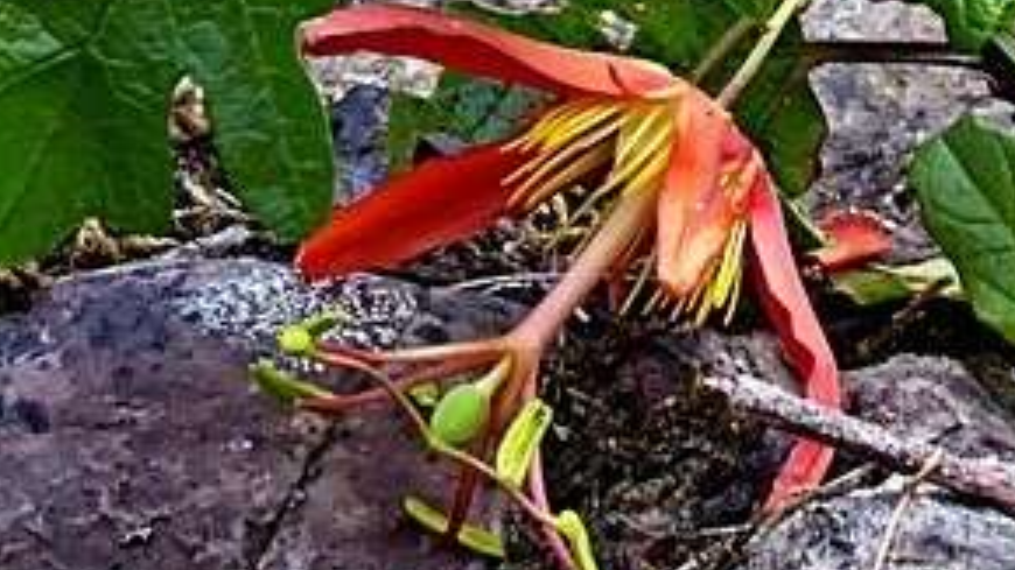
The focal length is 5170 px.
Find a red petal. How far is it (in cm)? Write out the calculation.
Location: (484, 50)
Opposite edges: (306, 26), (677, 85)
Apparent size = sqrt((677 - 306)^2 + (85 - 26)^2) = 376 px
Physical size: about 3.9 cm
Depth = focal length * physical size / apparent size = 5170 * 3.9 / 376 = 53.6 cm
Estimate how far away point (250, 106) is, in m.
0.549
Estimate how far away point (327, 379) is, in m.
0.563
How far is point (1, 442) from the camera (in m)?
0.566
